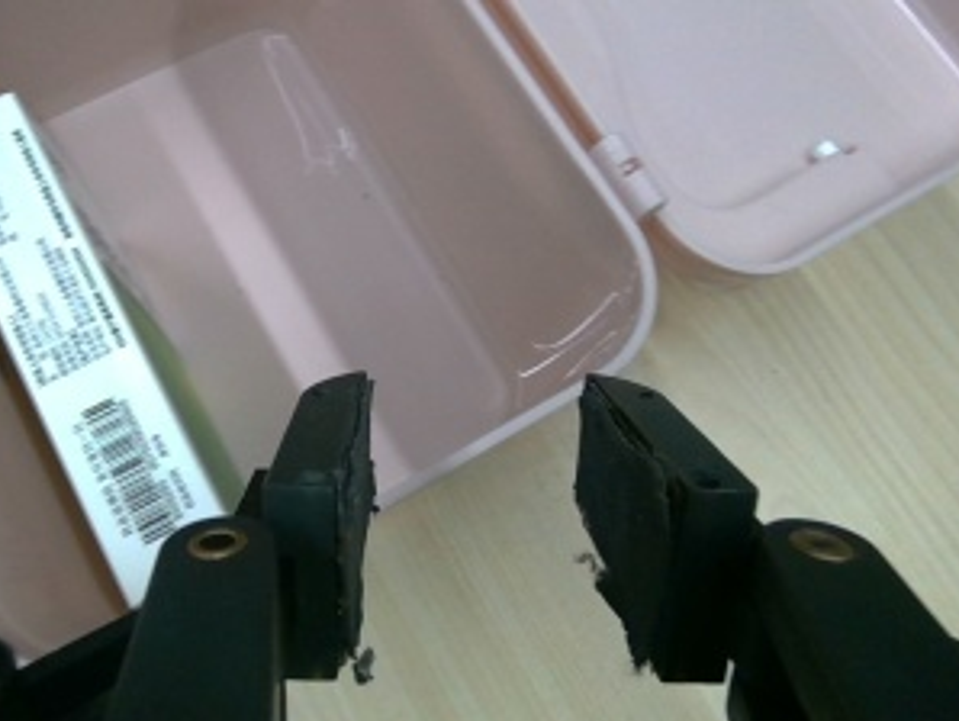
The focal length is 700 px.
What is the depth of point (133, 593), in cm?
16.2
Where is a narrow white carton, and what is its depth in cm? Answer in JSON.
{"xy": [65, 317], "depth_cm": 17.5}
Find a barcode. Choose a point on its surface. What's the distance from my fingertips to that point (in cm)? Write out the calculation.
Where the fingertips would meet: pixel (468, 439), depth ~ 11.2 cm
Barcode: pixel (136, 494), depth ~ 16.7 cm
Ahead = object depth - fingertip depth = 16.7 - 11.2 = 5.5 cm
Right of the fingertips ~ -7.5 cm
Down from the fingertips ~ 1.7 cm
Distance = sqrt(ahead**2 + right**2 + down**2) = sqrt(5.5**2 + (-7.5)**2 + 1.7**2) = 9.5 cm
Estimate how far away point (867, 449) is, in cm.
28.0
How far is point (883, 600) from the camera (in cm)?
6.0
